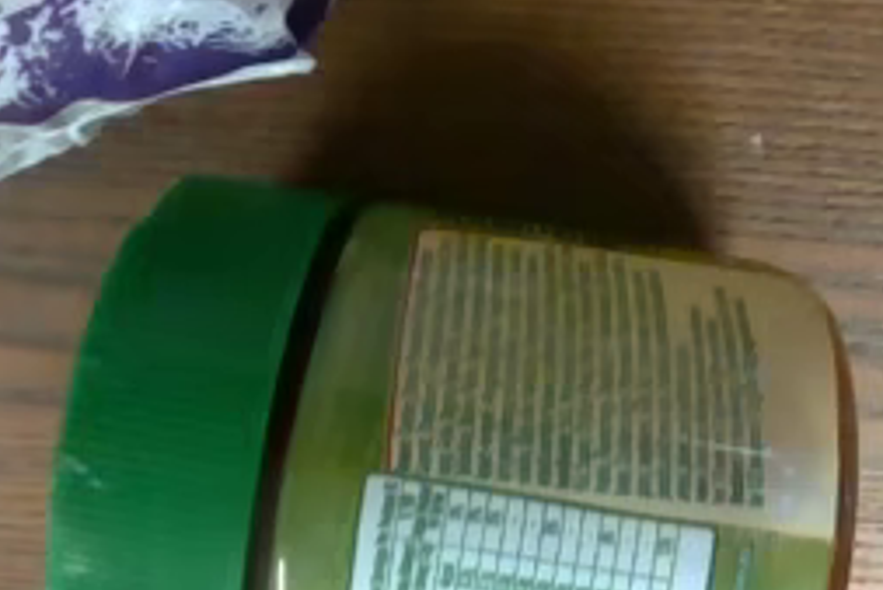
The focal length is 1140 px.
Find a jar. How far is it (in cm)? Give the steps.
Pixel: (458, 504)
Opposite edges: (67, 423), (845, 551)
Span in pixels = √((845 − 67)² + (551 − 423)²) = 788 px
Physical span ≈ 8.3 cm
Depth = focal length × physical span / span in pixels = 1140 × 8.3 / 788 = 12.0 cm
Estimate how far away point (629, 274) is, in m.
0.132
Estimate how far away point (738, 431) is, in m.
0.119
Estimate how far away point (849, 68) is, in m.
0.167
